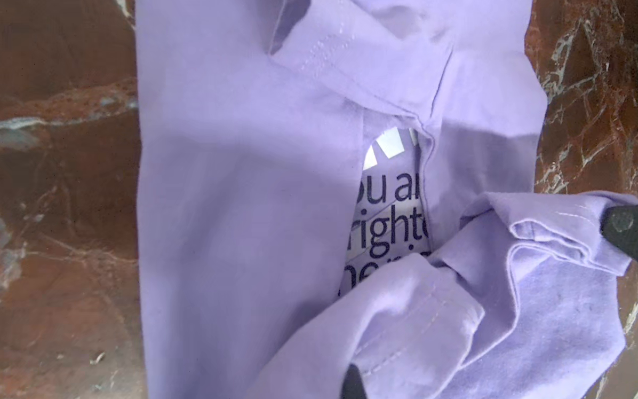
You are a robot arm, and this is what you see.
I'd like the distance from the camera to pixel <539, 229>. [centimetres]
Pixel <539, 229> sits about 17 centimetres away.

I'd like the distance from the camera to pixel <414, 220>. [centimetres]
19 centimetres from the camera.

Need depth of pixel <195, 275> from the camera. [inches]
6 inches or so.

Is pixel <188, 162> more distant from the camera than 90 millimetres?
yes

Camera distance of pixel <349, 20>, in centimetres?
Roughly 13 centimetres.

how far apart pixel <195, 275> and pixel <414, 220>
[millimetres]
Best guess: 112 millimetres.

